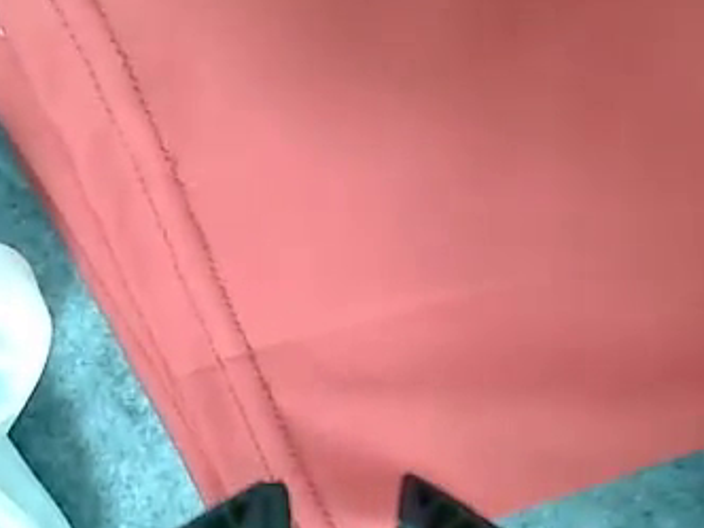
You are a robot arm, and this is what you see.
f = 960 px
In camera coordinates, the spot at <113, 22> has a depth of 19.3 centimeters.
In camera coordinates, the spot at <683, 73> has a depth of 19.7 centimeters.
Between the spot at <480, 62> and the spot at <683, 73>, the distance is 4.1 centimeters.
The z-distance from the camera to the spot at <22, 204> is 20.2 centimeters.
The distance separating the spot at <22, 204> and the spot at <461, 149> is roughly 9.2 centimeters.
